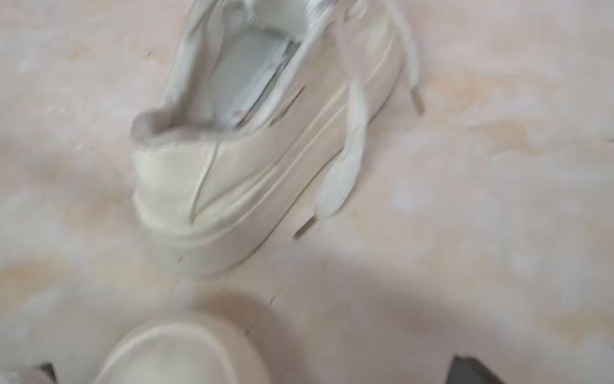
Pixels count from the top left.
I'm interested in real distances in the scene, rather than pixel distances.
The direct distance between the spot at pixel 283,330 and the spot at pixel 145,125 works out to 12.1cm.
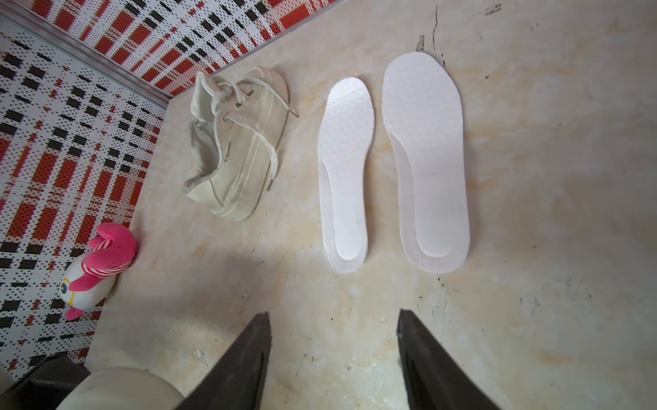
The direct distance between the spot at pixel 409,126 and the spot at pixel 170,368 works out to 48.8cm.
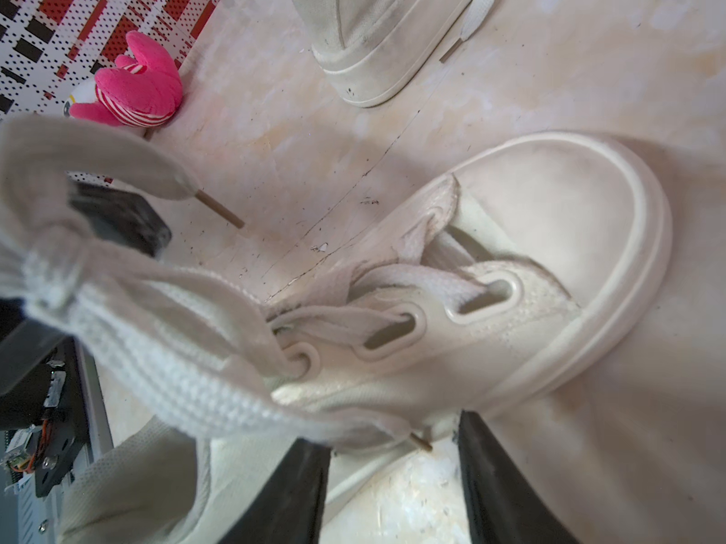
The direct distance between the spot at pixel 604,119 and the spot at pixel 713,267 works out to 7.7cm.
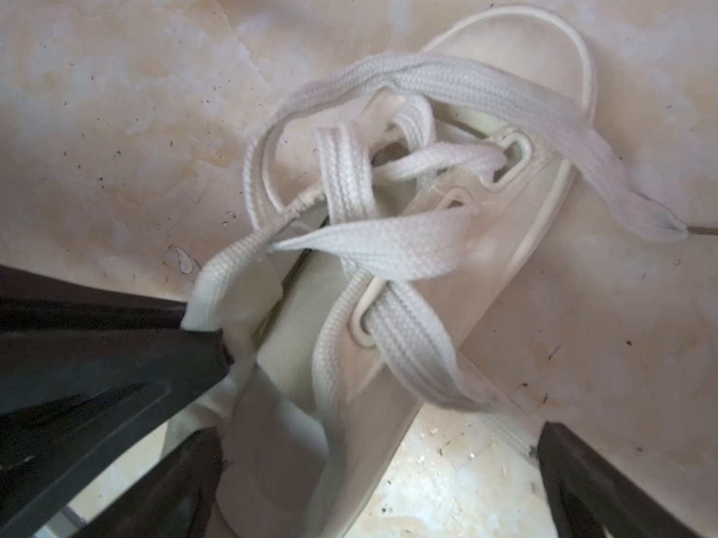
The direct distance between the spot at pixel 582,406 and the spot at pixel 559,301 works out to 4.6cm.
